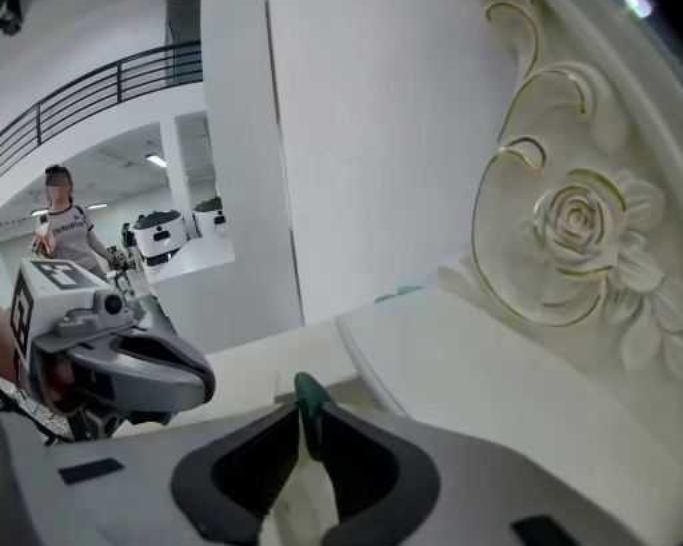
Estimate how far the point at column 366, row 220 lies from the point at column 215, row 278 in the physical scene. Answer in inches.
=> 25.7 inches
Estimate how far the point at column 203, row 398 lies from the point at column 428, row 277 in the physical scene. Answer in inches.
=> 10.5 inches
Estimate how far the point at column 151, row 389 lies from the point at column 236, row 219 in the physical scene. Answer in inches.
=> 28.6 inches
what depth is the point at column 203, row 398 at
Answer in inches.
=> 3.7 inches
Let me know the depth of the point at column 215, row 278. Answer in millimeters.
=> 709 millimeters
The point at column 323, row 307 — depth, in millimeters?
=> 670 millimeters
